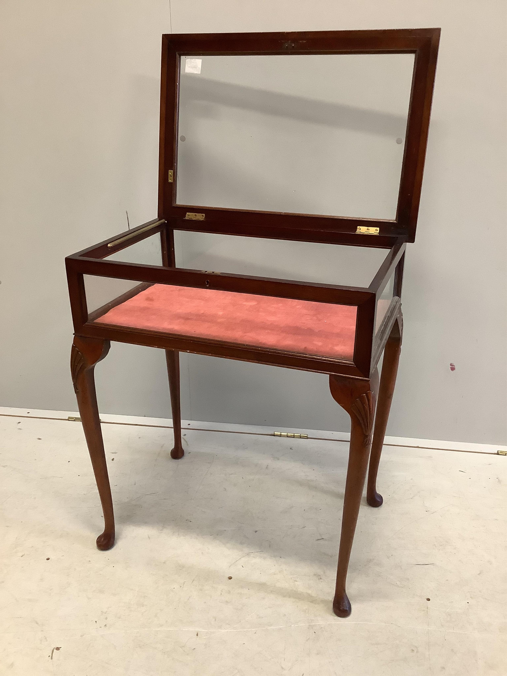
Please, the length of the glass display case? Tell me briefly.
close to 1.21 m

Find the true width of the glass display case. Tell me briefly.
Best guess: 0.55 m.

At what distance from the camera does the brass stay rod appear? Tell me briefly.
That's 1.77 m.

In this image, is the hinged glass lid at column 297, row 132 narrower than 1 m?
yes

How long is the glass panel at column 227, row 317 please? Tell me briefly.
Somewhere around 0.54 m.

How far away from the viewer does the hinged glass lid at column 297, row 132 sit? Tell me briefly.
Maybe 1.85 m.

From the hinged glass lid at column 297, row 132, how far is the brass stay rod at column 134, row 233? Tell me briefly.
Around 0.43 m, point to point.

